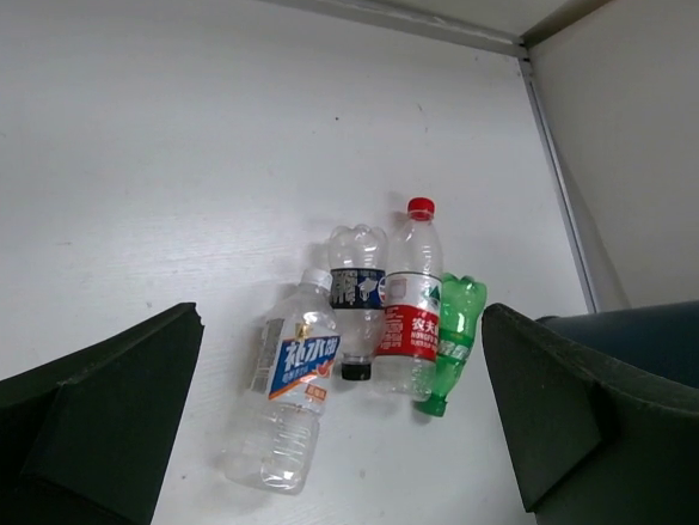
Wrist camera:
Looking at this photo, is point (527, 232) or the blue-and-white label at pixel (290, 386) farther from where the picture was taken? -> Point (527, 232).
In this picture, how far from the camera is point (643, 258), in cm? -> 75.0 cm, roughly.
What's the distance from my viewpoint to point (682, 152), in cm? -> I'd say 69.2 cm.
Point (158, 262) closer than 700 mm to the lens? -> Yes
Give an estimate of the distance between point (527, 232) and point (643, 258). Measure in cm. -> Around 22.2 cm.
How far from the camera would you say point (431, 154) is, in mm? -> I'd say 628 mm.
